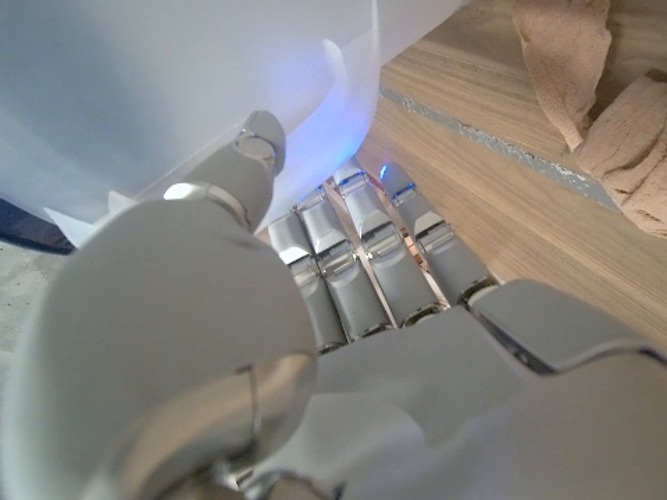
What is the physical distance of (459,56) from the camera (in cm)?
28.0

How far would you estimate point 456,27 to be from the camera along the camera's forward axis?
263 mm

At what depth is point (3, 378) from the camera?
938 millimetres

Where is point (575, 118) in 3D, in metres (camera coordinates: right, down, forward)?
(0.170, -0.084, 0.201)

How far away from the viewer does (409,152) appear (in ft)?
1.613

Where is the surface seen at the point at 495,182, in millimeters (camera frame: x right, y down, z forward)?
(191, -72, 348)

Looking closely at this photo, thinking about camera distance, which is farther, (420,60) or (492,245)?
(492,245)

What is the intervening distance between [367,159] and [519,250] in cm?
37.6

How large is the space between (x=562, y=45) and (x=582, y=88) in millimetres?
29

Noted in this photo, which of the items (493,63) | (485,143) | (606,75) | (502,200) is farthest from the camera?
(502,200)

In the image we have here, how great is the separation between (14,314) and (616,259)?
1213 mm

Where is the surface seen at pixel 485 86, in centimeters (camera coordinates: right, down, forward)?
(14.0, -13.7, 27.4)

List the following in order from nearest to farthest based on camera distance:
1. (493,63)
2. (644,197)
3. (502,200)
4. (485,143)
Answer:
1. (644,197)
2. (493,63)
3. (485,143)
4. (502,200)

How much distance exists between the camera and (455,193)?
1.462ft

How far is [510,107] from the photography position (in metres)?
0.264

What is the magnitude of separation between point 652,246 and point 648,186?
126 mm

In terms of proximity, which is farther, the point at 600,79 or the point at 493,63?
the point at 493,63

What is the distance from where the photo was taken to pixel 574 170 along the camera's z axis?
0.245m

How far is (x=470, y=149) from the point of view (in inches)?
13.79

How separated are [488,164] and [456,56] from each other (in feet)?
0.373

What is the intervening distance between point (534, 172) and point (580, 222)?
0.202ft

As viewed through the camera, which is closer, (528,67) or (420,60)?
(528,67)

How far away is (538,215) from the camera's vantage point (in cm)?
32.0
